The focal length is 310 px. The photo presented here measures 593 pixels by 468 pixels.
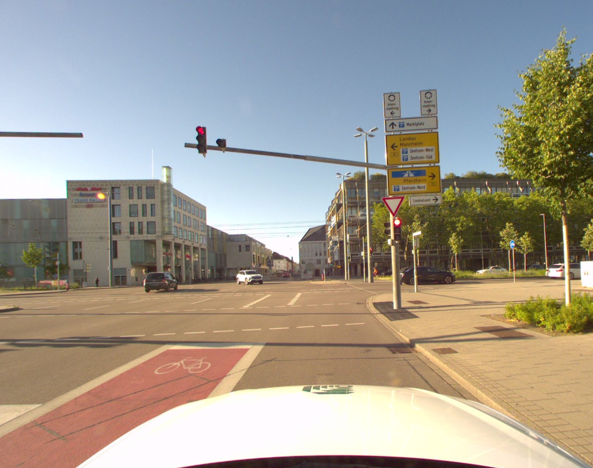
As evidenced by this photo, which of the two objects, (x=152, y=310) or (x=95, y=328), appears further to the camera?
(x=152, y=310)

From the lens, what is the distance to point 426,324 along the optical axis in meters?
7.40

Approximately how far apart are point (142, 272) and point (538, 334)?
73.6 m

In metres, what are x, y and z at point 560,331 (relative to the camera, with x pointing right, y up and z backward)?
(5.33, -1.93, -5.60)

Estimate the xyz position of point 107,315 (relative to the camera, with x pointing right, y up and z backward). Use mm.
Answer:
(-6871, -2984, -11709)

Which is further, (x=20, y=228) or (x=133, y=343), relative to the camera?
(x=20, y=228)

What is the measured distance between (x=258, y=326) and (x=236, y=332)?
2.97 ft

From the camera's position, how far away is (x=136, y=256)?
64.3m

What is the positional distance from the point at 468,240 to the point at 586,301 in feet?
175

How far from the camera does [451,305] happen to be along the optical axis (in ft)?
34.7

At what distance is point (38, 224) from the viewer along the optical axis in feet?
215

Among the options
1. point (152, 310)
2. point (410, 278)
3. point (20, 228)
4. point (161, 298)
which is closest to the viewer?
point (152, 310)

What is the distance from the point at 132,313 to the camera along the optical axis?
11962mm

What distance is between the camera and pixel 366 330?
7.52 metres

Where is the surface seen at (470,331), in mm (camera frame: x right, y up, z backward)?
(3850, -2103, -6277)

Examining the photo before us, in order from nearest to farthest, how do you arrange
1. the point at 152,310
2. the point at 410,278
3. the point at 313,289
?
the point at 152,310
the point at 313,289
the point at 410,278

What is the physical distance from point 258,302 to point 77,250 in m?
64.5

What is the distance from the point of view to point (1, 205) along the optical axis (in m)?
65.8

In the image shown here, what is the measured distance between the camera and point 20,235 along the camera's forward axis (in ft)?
214

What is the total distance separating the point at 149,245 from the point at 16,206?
24820 mm

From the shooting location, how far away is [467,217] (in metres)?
54.6

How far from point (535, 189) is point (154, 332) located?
10105mm

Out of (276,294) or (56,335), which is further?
(276,294)
